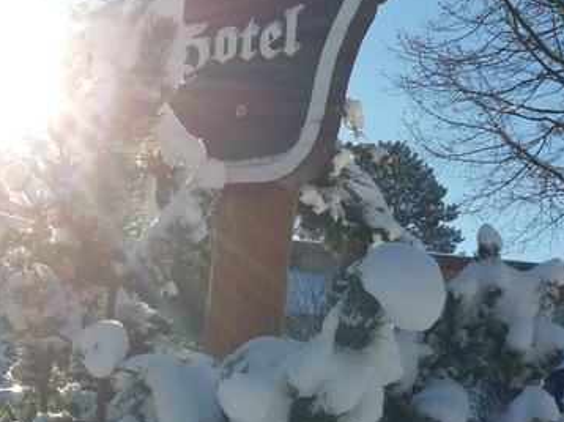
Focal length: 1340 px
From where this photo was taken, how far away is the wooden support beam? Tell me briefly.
10.7 ft or so.

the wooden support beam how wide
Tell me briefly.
Just about 0.6 ft.

